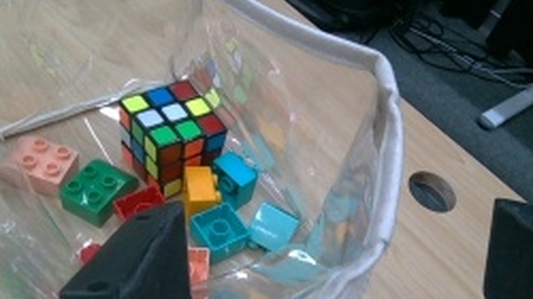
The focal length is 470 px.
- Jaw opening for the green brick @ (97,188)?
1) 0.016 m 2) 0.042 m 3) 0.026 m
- 2
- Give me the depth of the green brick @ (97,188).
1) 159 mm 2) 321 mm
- 2
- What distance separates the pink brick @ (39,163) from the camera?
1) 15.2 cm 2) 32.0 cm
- 2
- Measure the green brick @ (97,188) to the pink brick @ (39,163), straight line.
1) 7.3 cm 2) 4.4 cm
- 2
